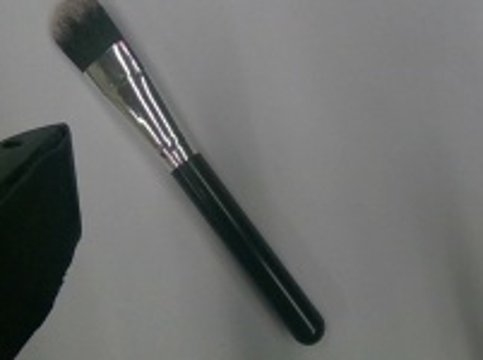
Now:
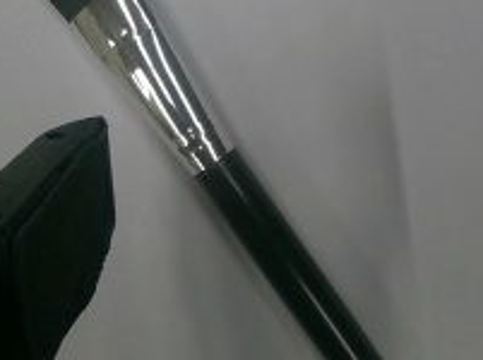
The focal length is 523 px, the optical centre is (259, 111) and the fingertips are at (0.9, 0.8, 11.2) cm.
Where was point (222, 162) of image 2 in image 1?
[191, 161]
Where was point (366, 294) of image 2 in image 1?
[303, 260]
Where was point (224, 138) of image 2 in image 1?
[191, 145]
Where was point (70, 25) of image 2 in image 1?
[83, 74]
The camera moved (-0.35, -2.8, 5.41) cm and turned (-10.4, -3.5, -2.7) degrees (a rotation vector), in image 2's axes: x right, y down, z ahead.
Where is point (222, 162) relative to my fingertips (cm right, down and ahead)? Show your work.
Same point in image 1: (191, 161)
Lens distortion: small
Without the rotation = (191, 161) rotated by (10.4, 3.5, 2.7) degrees = (223, 63)
Disparity in y = 63 − 162 = -99 px
Pixels from centre = 63 − 111 = -48 px
Depth = (focal length × move down − pixels from centre × move ahead) ÷ disparity = (523 × (-2.8) − (-48) × 5.41) ÷ (-99) = (-1464.4 − (-259.68)) ÷ (-99) = -1204.72 ÷ (-99) = 12.2 cm
Right of the camera = (x − centre x) × depth ÷ focal length = (222 − 259) × 12.2 ÷ 523 = -0.9 cm
Down from the camera = (y − centre y) × depth ÷ focal length = (162 − 111) × 12.2 ÷ 523 = 1.2 cm
From the fingertips = (right, down, depth) − fingertips = (-0.9, 1.2, 12.2) − (0.9, 0.8, 11.2) = (-1.8, 0.4, 1.0) cm
Between the fingers? maybe
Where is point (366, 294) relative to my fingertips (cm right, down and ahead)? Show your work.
Same point in image 1: (303, 260)
Lens distortion: small
Without the rotation = (303, 260) rotated by (10.4, 3.5, 2.7) degrees = (329, 165)
Disparity in y = 165 − 294 = -129 px
Pixels from centre = 165 − 111 = 54 px
Depth = (focal length × move down − pixels from centre × move ahead) ÷ disparity = (523 × (-2.8) − 54 × 5.41) ÷ (-129) = (-1464.4 − 292.14) ÷ (-129) = -1756.54 ÷ (-129) = 13.6 cm
Right of the camera = (x − centre x) × depth ÷ focal length = (366 − 259) × 13.6 ÷ 523 = 2.8 cm
Down from the camera = (y − centre y) × depth ÷ focal length = (294 − 111) × 13.6 ÷ 523 = 4.8 cm
From the fingertips = (right, down, depth) − fingertips = (2.8, 4.8, 13.6) − (0.9, 0.8, 11.2) = (1.9, 4.0, 2.4) cm
Between the fingers? no
